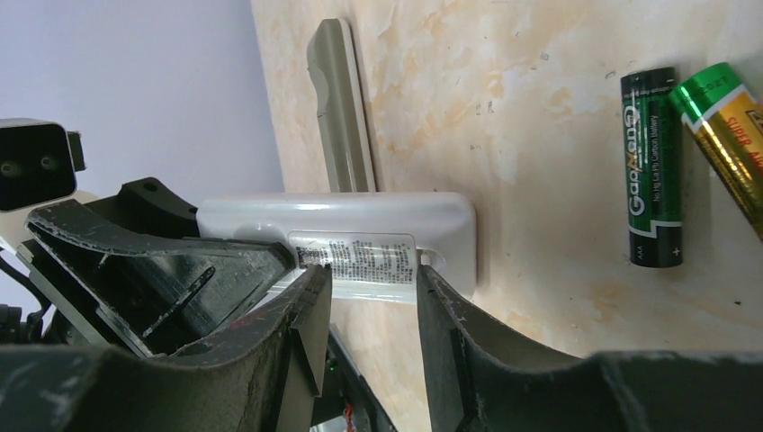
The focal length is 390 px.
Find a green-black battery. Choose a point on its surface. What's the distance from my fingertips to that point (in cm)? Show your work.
Where the fingertips would meet: at (371, 272), depth ≈ 14.9 cm
Green-black battery: at (650, 116), depth ≈ 8.0 cm
Forward = object depth − fingertip depth = 8.0 − 14.9 = -6.9 cm
Right of the fingertips ≈ 6.0 cm
Down from the fingertips ≈ -4.2 cm
Distance = √(forward² + right² + down²) = √((-6.9)² + 6.0² + (-4.2)²) = 10.1 cm
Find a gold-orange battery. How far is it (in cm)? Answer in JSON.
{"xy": [716, 103], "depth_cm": 6.9}
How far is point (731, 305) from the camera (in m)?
0.081
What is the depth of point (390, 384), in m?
0.324
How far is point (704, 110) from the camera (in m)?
0.070
